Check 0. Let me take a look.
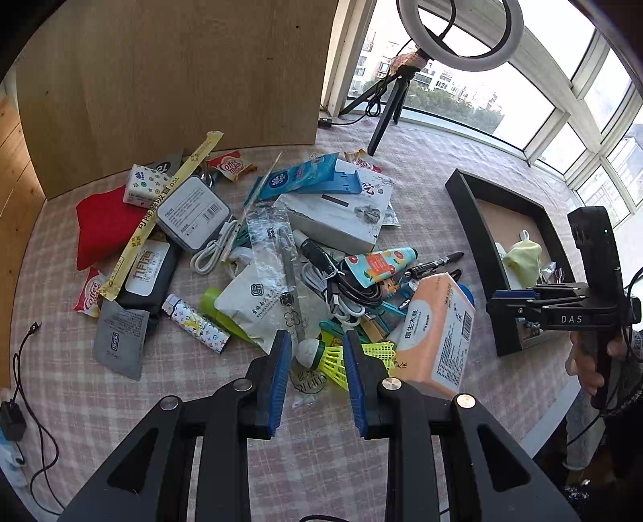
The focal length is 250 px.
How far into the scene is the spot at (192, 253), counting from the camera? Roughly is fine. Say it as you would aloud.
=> Twenty-four centimetres.
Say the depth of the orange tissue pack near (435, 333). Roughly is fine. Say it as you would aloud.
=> Nineteen centimetres.
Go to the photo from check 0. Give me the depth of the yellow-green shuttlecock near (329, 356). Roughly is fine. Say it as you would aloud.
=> Twenty centimetres.
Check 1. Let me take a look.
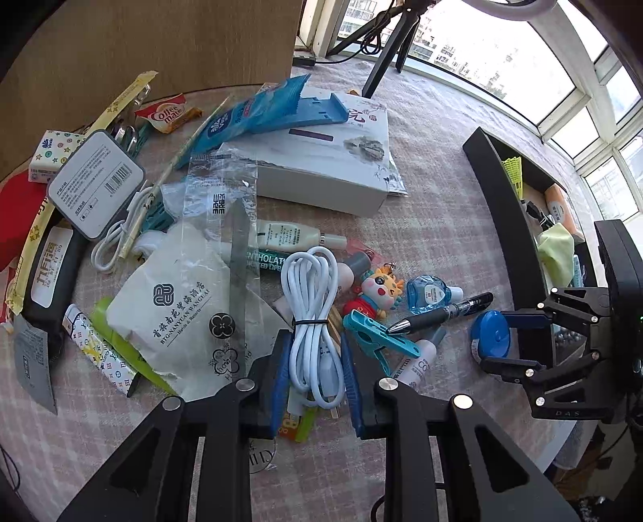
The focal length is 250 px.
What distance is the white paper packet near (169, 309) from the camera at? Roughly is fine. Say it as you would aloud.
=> Eleven centimetres.
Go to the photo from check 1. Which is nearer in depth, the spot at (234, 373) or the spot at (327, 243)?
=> The spot at (234, 373).
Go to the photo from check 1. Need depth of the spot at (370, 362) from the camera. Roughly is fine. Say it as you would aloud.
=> Nine centimetres.
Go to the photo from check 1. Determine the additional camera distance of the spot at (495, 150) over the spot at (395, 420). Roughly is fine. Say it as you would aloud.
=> Seventeen centimetres.
